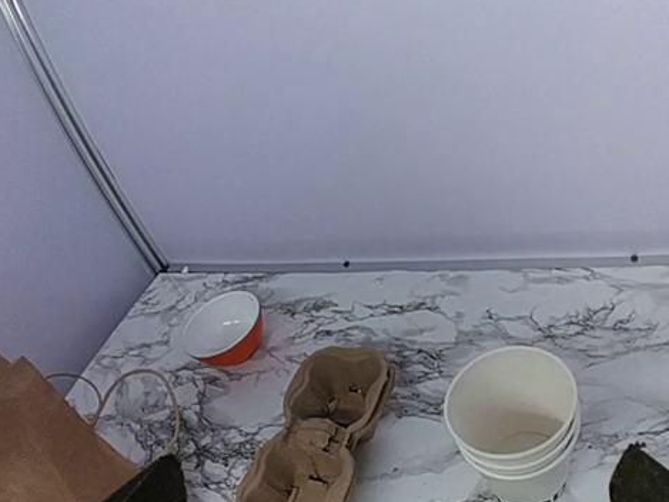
For the longest reach from an image edge to the brown paper bag near (x=30, y=467), should the arm enter from the right or left edge?
Right.

After trading the spots of the brown two-cup cardboard carrier near (x=297, y=487) and the white paper cup near (x=512, y=398), which way would the brown two-cup cardboard carrier near (x=297, y=487) have moved in the picture, right or left?
Right.

From the camera's view, is the claim 'the brown two-cup cardboard carrier near (x=297, y=487) is not right of the white paper cup near (x=512, y=398)' mistaken?
No.

If this photo were cropped to just its left half, would most of the brown paper bag near (x=30, y=467) survive the crop?
Yes.

